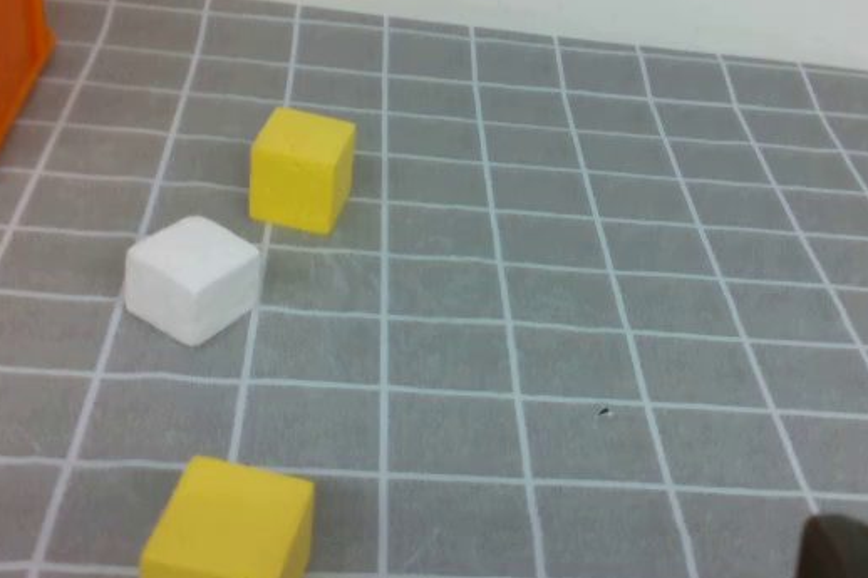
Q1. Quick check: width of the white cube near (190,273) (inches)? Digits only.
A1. 1.8

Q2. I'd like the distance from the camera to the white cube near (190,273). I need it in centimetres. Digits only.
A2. 35.3

